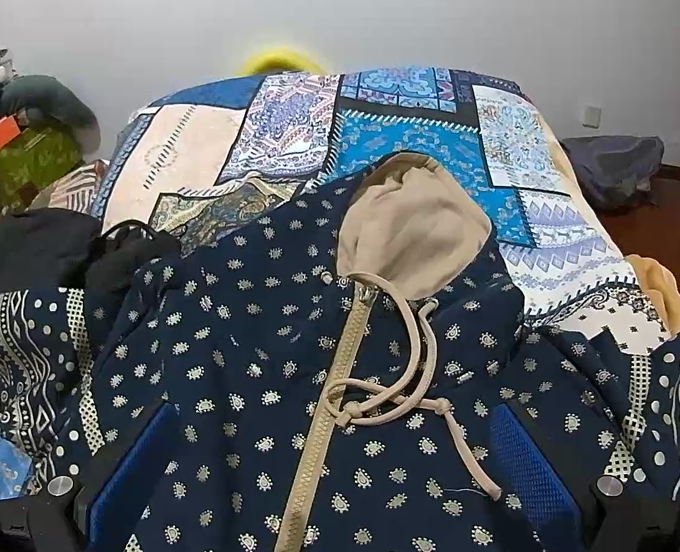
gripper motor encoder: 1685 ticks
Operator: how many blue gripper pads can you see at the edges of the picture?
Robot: there are two blue gripper pads, one on each side.
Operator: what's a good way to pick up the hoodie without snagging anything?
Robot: pinch a fold of the fabric away from the zipper and the loose cord, then lift slowly.
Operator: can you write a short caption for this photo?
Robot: a navy patterned hoodie with a beige zipper laid out on a patchwork bedspread.
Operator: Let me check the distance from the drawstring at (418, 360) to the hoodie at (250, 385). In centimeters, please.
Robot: 10.9
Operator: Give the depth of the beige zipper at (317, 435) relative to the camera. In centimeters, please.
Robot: 21.8
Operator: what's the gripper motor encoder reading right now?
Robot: 1685 ticks
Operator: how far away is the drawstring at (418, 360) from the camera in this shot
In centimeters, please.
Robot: 22.9
